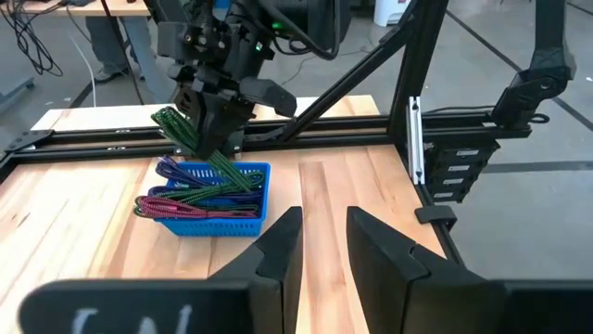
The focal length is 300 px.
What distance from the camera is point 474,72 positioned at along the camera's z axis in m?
2.549

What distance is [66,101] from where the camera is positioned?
7.555ft

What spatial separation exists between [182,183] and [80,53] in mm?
3142

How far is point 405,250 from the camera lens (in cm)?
7.1

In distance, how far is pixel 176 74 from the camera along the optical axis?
352 mm

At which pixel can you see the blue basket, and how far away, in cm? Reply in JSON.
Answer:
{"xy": [243, 215], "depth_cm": 41.6}

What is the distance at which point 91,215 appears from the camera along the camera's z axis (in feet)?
1.562

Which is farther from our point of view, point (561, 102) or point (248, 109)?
point (561, 102)

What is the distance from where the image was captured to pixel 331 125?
2.024 feet

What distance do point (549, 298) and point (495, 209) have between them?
5.853 feet

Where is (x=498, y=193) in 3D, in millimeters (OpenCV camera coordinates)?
(1064, 127, 1590)

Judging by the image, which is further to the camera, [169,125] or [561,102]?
[561,102]

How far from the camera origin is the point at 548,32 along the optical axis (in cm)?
48.4

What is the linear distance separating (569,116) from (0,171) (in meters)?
2.954

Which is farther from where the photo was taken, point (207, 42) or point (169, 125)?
point (169, 125)

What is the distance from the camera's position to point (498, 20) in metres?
3.403

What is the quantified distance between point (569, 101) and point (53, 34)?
4.740 meters

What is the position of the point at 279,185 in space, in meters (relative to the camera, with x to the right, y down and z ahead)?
(-0.034, 0.027, 0.523)
